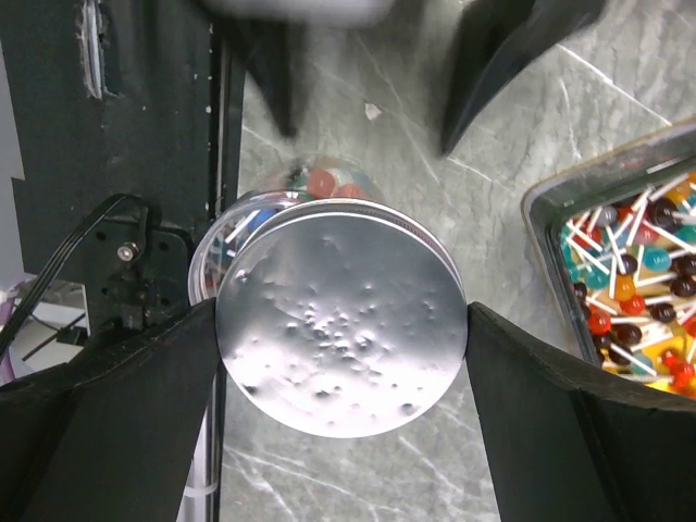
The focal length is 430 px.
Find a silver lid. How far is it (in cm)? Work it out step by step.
Position in the image: (342, 320)
Opposite edges: (216, 319), (465, 319)
Span in the image = 465 - 216 = 249 px
Actual span ≈ 8.0 cm
Distance from the camera = focal length · actual span / span in the image = 430 · 8.0 / 249 = 13.8 cm
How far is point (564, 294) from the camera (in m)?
0.23
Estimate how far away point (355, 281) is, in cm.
13.1
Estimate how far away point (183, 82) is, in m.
0.24
